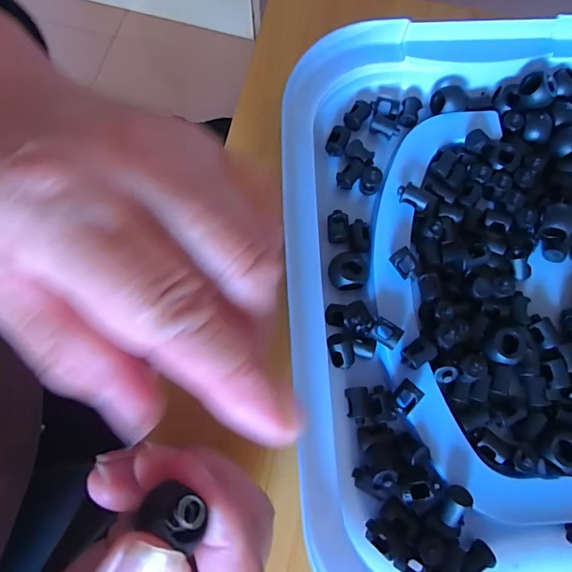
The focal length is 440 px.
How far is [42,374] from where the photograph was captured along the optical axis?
0.402 feet

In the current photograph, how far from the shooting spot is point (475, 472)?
0.589 ft

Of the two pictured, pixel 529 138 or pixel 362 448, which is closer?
pixel 362 448

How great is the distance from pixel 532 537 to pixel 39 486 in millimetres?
224

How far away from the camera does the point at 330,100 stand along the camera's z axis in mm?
222

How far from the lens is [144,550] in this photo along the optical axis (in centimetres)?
10.3

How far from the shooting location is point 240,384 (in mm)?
104

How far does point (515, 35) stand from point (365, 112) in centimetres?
8.3

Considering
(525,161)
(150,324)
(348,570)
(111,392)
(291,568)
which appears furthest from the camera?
(525,161)

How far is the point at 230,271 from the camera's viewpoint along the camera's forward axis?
0.106m

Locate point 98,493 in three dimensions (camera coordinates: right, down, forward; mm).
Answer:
(-56, 62, 136)

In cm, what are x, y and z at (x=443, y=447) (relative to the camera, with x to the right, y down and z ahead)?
(6.4, 6.5, 18.2)

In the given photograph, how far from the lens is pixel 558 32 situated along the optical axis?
0.713 feet

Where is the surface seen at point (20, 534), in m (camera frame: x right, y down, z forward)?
(-0.125, 0.117, 0.215)

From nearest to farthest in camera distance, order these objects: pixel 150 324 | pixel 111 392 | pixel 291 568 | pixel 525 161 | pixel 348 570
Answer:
pixel 150 324, pixel 111 392, pixel 348 570, pixel 291 568, pixel 525 161

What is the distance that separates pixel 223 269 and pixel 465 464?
0.137 meters

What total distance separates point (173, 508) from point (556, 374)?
0.532 ft

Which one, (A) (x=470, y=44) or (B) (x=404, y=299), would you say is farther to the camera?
(A) (x=470, y=44)

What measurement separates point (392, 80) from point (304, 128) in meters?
0.062

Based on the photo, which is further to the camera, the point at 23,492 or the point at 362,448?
the point at 23,492

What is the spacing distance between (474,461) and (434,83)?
18.2cm

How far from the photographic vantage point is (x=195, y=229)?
10.5 cm

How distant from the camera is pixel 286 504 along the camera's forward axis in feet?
0.609
